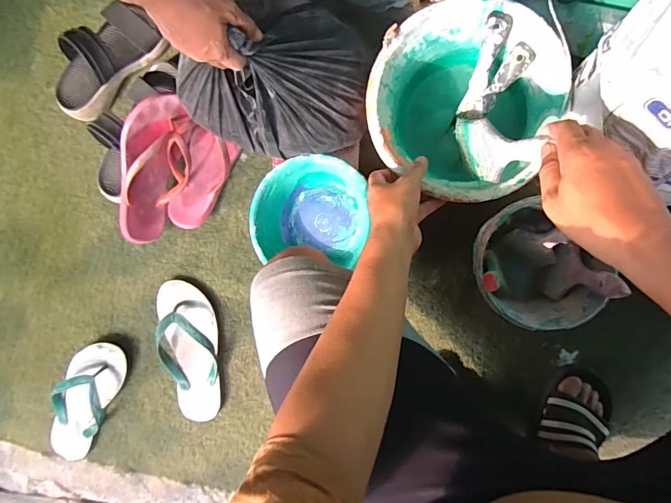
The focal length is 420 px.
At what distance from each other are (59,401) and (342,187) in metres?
0.67

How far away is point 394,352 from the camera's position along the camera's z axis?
0.39 m

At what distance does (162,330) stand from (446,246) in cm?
50.7

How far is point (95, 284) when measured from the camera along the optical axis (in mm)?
825

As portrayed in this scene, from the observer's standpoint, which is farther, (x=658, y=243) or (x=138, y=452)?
(x=138, y=452)

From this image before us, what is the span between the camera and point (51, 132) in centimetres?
81.4

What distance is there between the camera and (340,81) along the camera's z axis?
0.56m

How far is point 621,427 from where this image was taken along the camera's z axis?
0.63 metres

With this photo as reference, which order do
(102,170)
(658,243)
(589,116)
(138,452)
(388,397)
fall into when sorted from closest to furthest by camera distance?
(658,243), (388,397), (589,116), (102,170), (138,452)

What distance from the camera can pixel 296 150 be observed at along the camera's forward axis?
0.62 m

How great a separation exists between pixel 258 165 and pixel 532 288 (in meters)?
0.49

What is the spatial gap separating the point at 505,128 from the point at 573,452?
49.5 centimetres

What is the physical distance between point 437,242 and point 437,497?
1.234ft

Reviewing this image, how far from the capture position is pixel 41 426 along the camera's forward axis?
0.92 metres

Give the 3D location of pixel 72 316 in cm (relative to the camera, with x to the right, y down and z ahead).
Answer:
(-49.2, 12.3, 84.4)

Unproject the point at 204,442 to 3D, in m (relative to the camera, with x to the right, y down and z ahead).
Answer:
(-0.242, 0.360, 0.822)

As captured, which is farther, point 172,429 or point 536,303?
point 172,429

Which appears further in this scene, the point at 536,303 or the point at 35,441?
the point at 35,441

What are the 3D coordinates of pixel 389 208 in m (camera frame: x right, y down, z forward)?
(0.060, -0.047, 0.447)

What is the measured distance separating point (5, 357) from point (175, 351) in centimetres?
38.5

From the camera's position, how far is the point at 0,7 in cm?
80.2

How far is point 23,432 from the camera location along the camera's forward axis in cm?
93.5

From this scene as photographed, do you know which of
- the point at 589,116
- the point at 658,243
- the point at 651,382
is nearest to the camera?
the point at 658,243
